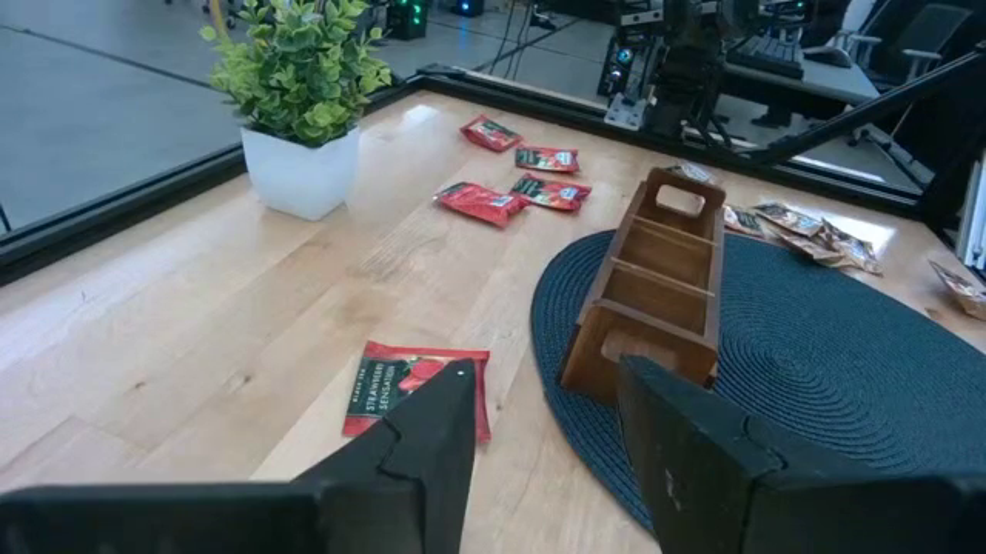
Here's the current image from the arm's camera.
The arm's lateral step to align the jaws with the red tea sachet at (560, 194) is 53 millimetres to the right.
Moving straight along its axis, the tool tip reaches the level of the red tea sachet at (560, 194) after 421 millimetres.
